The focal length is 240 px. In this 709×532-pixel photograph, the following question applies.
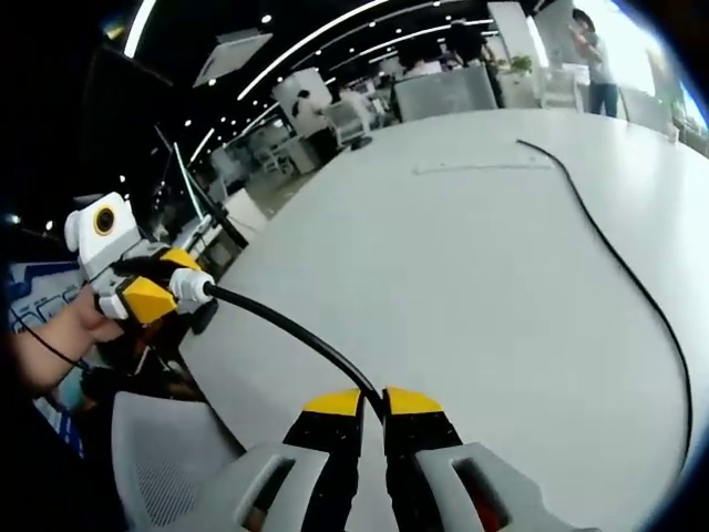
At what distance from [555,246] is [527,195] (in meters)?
0.121

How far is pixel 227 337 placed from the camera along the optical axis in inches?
14.39

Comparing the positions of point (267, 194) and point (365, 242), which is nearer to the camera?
point (365, 242)

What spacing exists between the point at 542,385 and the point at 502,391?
37 millimetres

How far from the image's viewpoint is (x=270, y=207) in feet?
11.149

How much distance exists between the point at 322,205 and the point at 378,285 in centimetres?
34.9

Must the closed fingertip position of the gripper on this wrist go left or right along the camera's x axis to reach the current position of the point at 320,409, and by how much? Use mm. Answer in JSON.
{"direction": "left", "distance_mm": 21}

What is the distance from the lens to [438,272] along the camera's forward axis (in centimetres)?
27.0

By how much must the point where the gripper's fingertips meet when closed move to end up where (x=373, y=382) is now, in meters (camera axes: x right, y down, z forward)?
(0.005, 0.042, 0.084)

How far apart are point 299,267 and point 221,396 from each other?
0.860ft

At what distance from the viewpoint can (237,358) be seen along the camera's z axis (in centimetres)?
31.6

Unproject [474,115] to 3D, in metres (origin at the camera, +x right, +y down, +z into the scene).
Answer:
(0.422, -0.614, 0.675)

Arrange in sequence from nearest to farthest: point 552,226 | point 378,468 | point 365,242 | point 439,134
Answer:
1. point 378,468
2. point 552,226
3. point 365,242
4. point 439,134

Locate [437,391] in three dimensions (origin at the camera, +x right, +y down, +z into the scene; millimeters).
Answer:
(62, 101, 178)

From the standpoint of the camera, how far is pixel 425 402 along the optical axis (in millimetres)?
84

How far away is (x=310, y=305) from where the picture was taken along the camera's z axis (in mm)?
328

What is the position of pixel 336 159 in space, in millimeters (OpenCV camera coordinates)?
(-120, -484, 887)

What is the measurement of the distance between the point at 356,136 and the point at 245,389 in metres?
2.814

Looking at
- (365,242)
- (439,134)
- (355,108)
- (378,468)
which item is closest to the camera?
(378,468)

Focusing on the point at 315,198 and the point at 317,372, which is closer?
the point at 317,372

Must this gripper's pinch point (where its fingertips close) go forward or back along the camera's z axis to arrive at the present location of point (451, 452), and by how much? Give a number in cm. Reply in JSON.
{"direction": "back", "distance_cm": 7.8}

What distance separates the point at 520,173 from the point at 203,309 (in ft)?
2.339

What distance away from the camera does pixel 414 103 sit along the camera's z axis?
2.803ft

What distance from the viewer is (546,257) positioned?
0.682ft

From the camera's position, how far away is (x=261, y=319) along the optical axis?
14.00 inches

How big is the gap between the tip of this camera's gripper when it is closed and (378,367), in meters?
0.099

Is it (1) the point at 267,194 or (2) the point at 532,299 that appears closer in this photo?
(2) the point at 532,299
